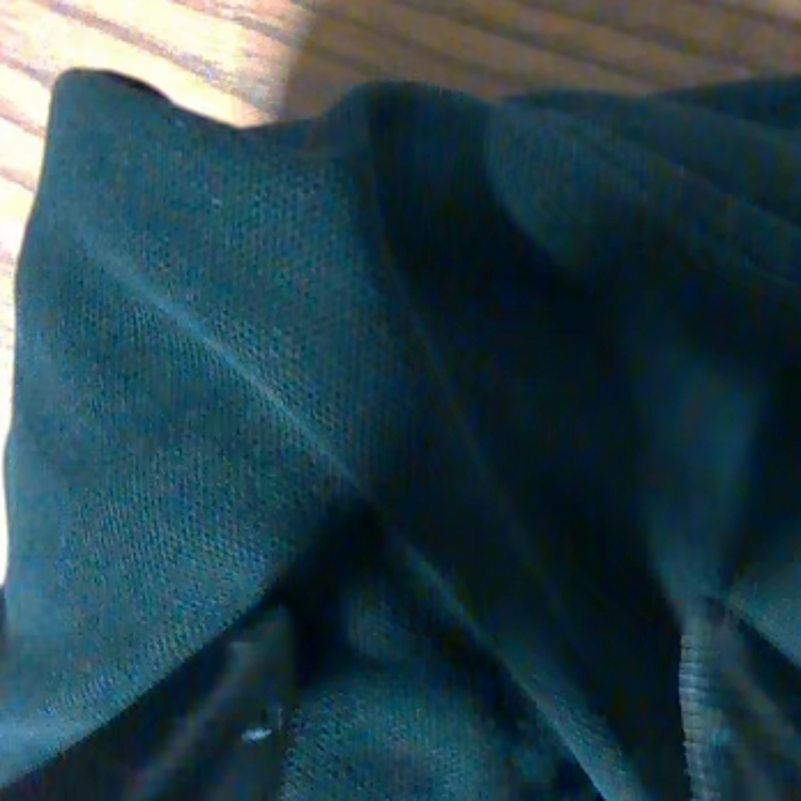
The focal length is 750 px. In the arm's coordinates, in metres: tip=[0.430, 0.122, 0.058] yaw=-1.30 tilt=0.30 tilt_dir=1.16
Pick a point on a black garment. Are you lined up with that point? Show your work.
Black garment: pixel (357, 302)
Spot straight below the gripper: (491, 657)
Gap right in the picture ≈ -0.014 m
Gap up in the picture ≈ 0.045 m
Picture right, in the arm's axes = (cos(yaw), sin(yaw)) = (cos(-1.30), sin(-1.30)) = (0.267, -0.964)
Picture up, in the arm's axes = (-sin(yaw), cos(yaw)) = (0.964, 0.267)
Move = gap right × picture right + gap up × picture up = -0.014 × (0.267, -0.964) + 0.045 × (0.964, 0.267) = (0.040, 0.026) m
Target = tip + move = (0.430, 0.122) + (0.040, 0.026) = (0.470, 0.148) m
Distance to move = √(0.040² + 0.026²) = 0.048 m
Lined up (within 0.02 m)? 0.048 ≥ 0.02, so no
